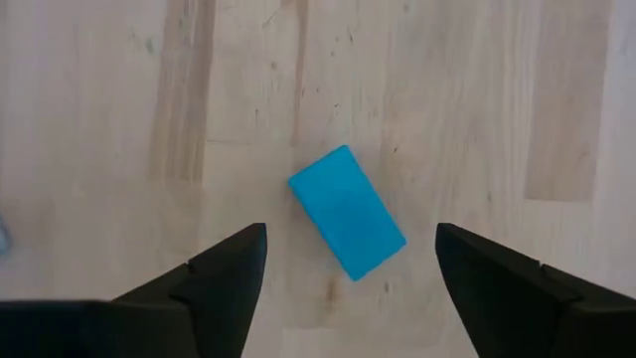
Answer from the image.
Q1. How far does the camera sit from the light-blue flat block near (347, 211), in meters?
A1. 0.162 meters.

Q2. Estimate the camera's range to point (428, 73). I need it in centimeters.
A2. 18.3 centimeters.

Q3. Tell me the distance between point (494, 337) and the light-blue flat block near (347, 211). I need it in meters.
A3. 0.092 meters.

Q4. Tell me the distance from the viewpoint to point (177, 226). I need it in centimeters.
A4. 16.6 centimeters.

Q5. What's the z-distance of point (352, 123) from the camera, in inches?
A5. 7.0 inches.

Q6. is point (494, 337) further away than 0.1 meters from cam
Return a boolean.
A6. False

